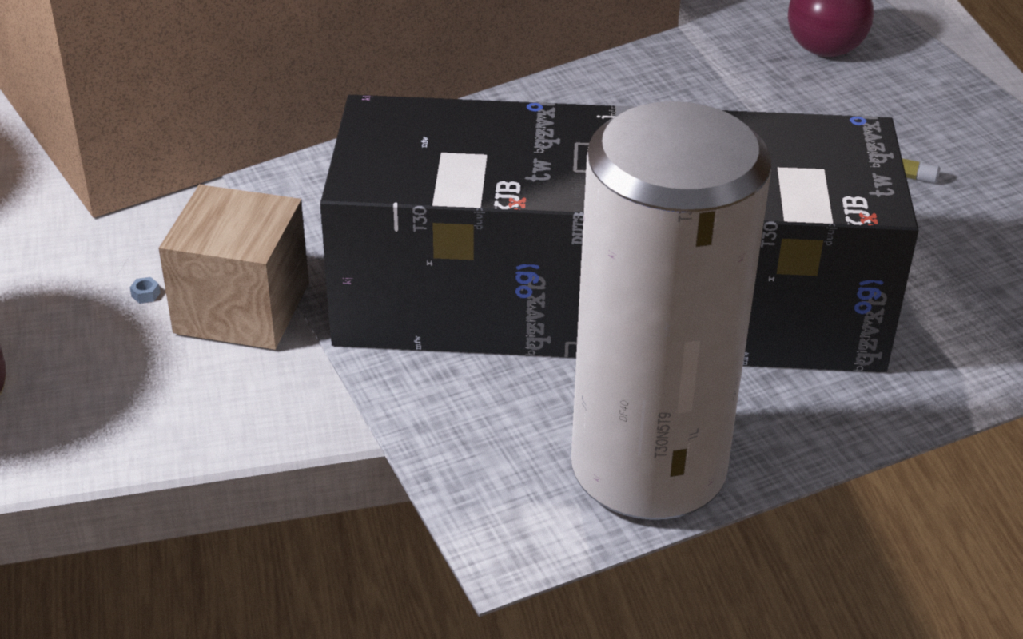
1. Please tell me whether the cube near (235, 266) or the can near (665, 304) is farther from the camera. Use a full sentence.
Ranking the cube near (235, 266) and the can near (665, 304) by depth, the farther comes out as the cube.
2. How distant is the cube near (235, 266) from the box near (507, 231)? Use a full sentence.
The cube near (235, 266) lies at a distance from the box near (507, 231) of about 0.099 meters.
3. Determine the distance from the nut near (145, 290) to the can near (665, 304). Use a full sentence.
The Euclidean distance from the nut near (145, 290) to the can near (665, 304) measures 0.237 meters.
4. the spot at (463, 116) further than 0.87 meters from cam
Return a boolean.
false
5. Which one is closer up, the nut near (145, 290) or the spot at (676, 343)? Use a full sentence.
Between the spot at (676, 343) and the nut near (145, 290), the nearer to the camera turns out to be the spot at (676, 343).
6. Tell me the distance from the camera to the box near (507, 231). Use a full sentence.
The camera sees the box near (507, 231) at a depth of 0.546 meters.
